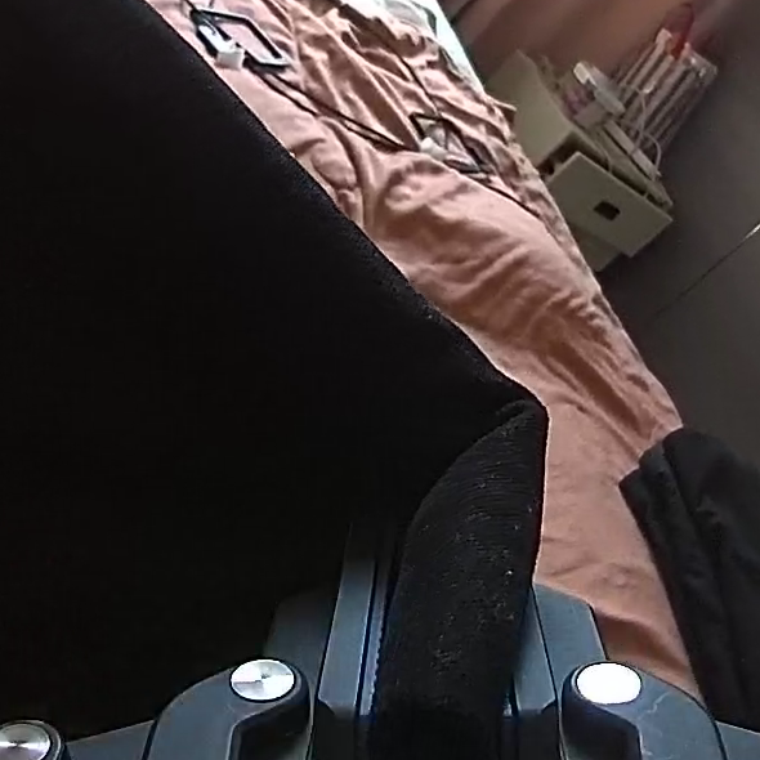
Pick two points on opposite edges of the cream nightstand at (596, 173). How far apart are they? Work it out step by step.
Real size ≈ 50.5 cm
Endpoints: (530, 57), (640, 249)
Apparent size = sqrt((640 - 530)^2 + (249 - 57)^2) = 221 px
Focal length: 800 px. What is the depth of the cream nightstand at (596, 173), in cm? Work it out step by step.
Distance from the camera = focal length * real size / apparent size = 800 * 50.5 / 221 = 182.8 cm
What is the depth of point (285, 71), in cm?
71.3
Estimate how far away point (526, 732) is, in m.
0.077
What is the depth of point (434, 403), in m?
0.117
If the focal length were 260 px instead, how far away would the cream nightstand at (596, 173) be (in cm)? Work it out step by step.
Distance from the camera = focal length * real size / apparent size = 260 * 50.5 / 221 = 59.4 cm
